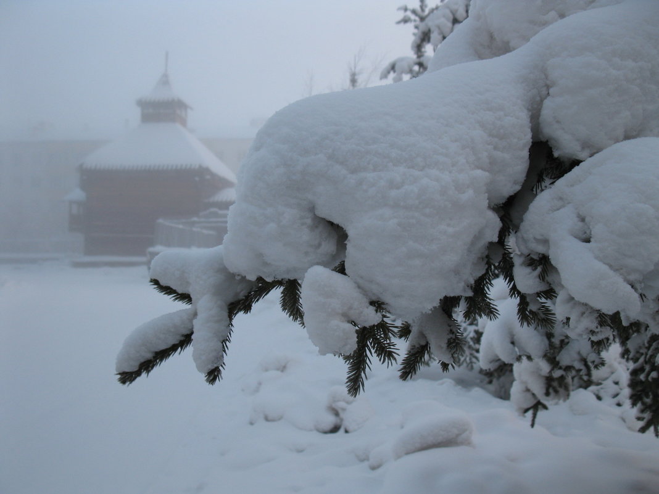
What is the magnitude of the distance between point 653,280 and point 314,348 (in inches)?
219

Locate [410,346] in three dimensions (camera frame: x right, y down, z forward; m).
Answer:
(0.31, 0.38, 1.56)

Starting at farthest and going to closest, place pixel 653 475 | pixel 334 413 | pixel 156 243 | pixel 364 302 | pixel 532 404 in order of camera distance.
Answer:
pixel 156 243 → pixel 334 413 → pixel 532 404 → pixel 653 475 → pixel 364 302

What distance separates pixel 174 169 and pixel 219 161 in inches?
169

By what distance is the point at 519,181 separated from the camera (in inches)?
50.1

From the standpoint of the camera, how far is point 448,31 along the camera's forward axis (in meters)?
4.34

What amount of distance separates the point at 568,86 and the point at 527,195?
0.36 meters

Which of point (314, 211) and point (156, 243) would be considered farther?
point (156, 243)

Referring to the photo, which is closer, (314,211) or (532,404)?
(314,211)

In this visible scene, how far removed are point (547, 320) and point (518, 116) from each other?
761 mm

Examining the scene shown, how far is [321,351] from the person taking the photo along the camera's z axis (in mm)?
1028

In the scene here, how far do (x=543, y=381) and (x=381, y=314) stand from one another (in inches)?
94.5

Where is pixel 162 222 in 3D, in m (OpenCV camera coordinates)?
(-6.45, -0.93, 15.61)

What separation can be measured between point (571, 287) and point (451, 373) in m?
4.55

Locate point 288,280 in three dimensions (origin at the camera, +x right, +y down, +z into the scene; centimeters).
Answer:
(-13, 11, 133)

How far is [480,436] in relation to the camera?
2.93 metres

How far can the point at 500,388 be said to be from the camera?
4.63 metres

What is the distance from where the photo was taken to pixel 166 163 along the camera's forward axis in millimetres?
19859

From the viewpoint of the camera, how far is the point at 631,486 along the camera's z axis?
210 centimetres

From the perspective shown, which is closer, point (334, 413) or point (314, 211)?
point (314, 211)

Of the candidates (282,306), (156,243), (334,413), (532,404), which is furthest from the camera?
(156,243)

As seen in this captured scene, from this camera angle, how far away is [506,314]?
8.63 ft

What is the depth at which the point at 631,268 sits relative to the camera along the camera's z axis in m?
1.00
